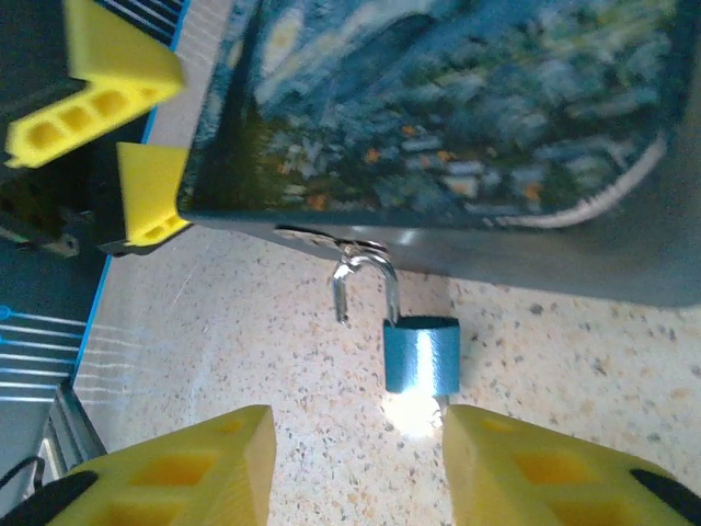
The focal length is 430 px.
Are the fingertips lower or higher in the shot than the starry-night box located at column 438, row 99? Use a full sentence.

In the shot, the fingertips appear lower than the starry-night box located at column 438, row 99.

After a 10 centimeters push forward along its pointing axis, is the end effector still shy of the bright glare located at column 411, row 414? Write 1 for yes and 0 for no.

0

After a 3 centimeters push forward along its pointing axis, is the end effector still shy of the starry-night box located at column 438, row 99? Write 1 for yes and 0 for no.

0

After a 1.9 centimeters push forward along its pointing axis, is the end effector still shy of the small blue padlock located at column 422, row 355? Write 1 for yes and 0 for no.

1

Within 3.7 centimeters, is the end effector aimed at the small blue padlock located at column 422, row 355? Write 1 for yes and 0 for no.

1

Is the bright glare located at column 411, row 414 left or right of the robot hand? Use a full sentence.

For alignment with the bright glare located at column 411, row 414, the direction of travel is right.

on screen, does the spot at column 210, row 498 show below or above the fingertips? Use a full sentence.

In the photo, the spot at column 210, row 498 is below the fingertips.

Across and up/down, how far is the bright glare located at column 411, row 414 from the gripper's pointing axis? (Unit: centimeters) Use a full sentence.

The alignment correction needed for the bright glare located at column 411, row 414 in the gripper's own frame is 2.0 centimeters to the right and 4.5 centimeters down.

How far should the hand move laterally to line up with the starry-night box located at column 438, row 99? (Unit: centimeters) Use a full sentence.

The sideways correction needed to align the end effector with the starry-night box located at column 438, row 99 is 1.5 centimeters to the right.

